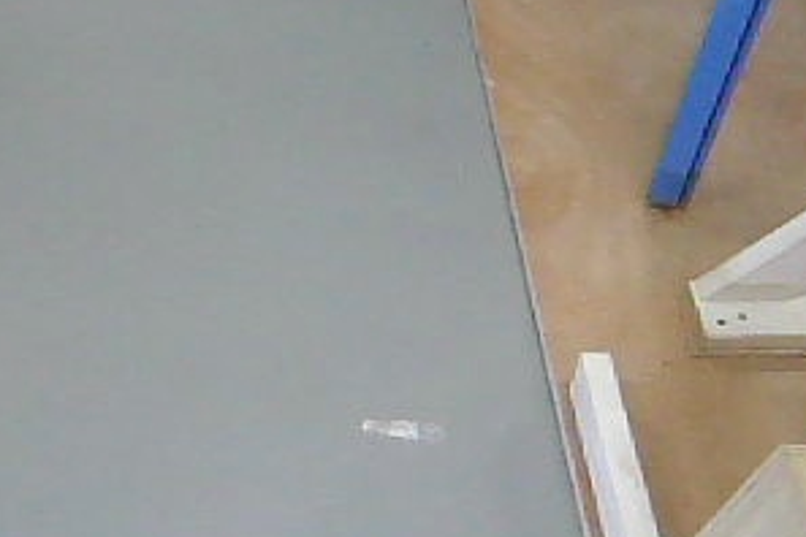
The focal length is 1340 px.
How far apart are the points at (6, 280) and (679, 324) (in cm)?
80.1
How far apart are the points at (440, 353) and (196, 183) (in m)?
0.402
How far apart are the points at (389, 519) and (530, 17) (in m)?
0.826
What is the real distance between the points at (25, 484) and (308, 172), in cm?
55.8
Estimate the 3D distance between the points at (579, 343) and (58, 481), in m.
0.610
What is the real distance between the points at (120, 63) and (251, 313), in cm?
48.3
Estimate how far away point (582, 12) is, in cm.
191.3
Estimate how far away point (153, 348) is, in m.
1.564
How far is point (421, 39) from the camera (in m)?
1.912
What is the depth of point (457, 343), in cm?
155.7
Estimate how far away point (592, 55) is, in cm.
184.3
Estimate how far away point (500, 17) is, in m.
1.904
